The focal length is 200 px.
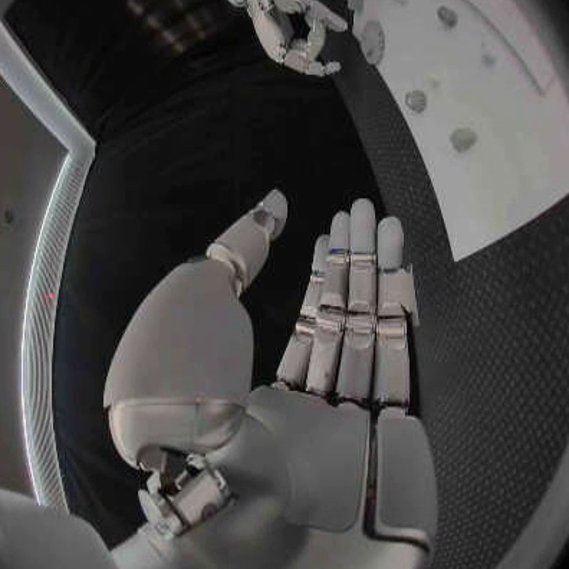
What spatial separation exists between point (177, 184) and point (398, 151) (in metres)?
0.925

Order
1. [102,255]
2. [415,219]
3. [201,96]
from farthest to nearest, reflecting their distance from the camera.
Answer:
1. [201,96]
2. [102,255]
3. [415,219]

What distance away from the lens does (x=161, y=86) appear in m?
0.965

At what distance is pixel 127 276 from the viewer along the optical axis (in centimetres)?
70.2

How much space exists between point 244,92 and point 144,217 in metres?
0.840

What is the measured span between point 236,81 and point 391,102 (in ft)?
4.080

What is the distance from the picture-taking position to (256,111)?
904 millimetres

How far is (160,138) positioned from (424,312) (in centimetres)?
139.3

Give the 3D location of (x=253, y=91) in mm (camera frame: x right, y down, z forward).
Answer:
(-168, -944, 955)

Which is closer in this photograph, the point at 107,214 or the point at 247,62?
the point at 107,214

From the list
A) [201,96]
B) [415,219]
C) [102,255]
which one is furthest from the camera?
[201,96]

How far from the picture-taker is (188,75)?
99.4 centimetres

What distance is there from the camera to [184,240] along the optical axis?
730mm

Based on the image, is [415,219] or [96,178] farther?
[96,178]

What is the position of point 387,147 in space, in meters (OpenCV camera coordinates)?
(0.181, -0.186, 0.281)

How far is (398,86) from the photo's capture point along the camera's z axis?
0.192 metres

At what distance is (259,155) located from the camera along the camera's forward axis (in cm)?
80.8

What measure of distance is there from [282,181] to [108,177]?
1.187 metres

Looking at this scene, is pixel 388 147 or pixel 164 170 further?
pixel 164 170

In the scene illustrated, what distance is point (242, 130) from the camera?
2.866 feet

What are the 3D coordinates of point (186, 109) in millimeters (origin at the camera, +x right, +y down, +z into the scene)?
(-617, -906, 958)

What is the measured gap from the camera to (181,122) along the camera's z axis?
0.931 meters

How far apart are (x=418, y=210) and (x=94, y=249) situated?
4.436 ft
